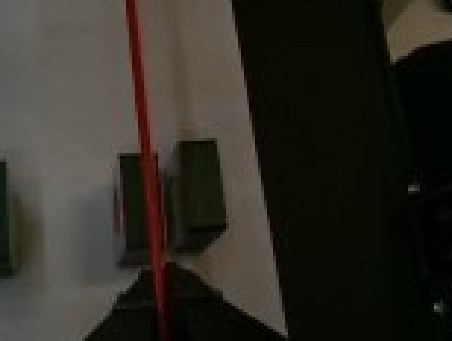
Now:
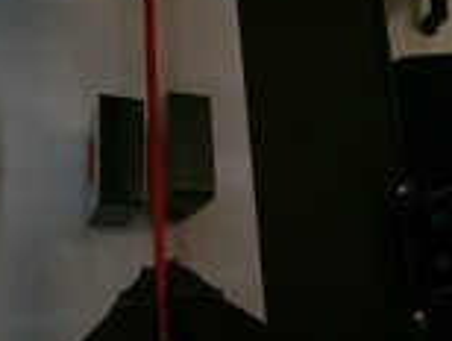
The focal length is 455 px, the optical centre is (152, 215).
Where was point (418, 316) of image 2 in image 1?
[436, 307]
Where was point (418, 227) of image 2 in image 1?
[428, 224]
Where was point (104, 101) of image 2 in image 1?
[123, 159]
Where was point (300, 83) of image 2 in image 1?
[303, 108]
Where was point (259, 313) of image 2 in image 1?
[280, 325]
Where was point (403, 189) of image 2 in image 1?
[412, 189]
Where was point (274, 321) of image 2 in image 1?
[295, 331]
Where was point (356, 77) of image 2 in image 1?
[357, 93]
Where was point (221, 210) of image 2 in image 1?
[237, 236]
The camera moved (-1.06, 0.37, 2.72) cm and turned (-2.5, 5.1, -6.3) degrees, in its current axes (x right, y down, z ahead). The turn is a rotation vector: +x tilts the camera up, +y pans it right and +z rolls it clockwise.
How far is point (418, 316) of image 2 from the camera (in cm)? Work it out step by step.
In image 1: (436, 307)
Lens distortion: small, but non-square pixels can throw off triangulation
Estimated depth ≈ 24.8 cm
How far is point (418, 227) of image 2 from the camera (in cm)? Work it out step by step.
In image 1: (428, 224)
Lens distortion: small
With the camera's turn undone = (428, 224) rotated by (2.5, -5.1, 6.3) degrees = (374, 231)
Disparity in x = 374 - 418 = -44 px
Pixels from centre = 374 - 152 = 222 px
Depth = (focal length * move right - pixels from centre * move ahead) / disparity = (455 * (-1.06) - 222 * 2.72) / (-44) = (-482.3 - 603.84) / (-44) = -1086.14 / (-44) = 24.7 cm
